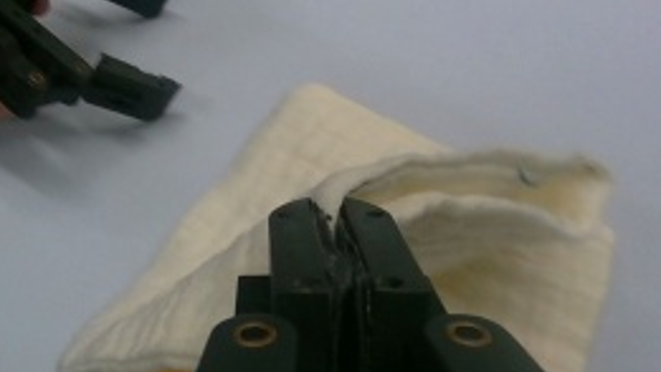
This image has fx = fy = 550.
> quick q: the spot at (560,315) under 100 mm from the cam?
No.
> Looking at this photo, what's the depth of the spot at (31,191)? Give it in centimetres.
24.6
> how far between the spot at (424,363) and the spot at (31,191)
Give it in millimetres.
233
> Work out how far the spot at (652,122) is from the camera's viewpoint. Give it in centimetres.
24.9
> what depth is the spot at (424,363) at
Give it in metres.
0.071
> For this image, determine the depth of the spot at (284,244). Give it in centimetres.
9.1
